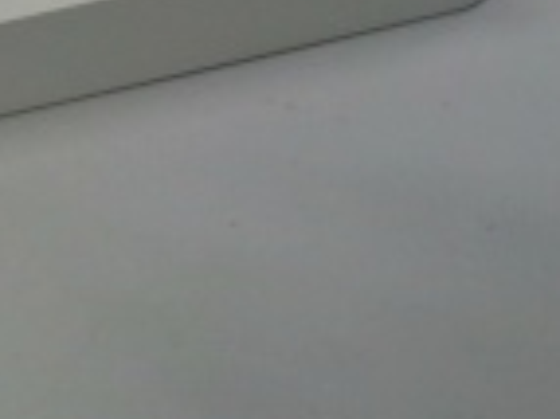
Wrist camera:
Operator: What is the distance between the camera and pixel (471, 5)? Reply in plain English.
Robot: I'd say 25.0 centimeters.
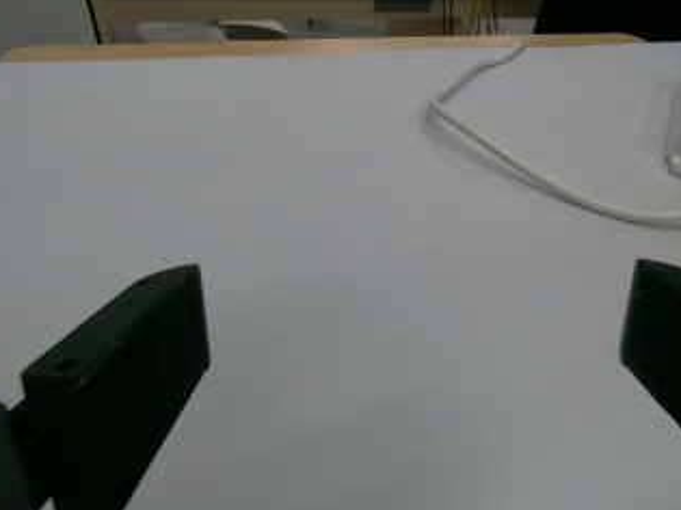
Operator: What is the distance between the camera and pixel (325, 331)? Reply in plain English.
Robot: I'd say 20.9 centimeters.
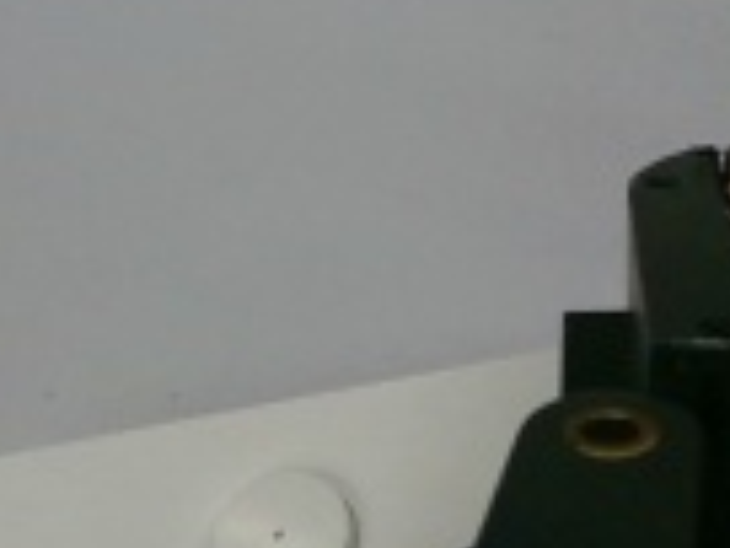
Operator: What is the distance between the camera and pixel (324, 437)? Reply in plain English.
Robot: I'd say 12.9 centimeters.
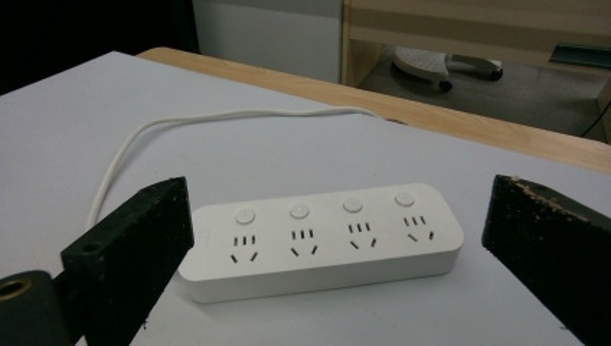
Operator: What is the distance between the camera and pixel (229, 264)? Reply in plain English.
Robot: I'd say 21.2 centimeters.
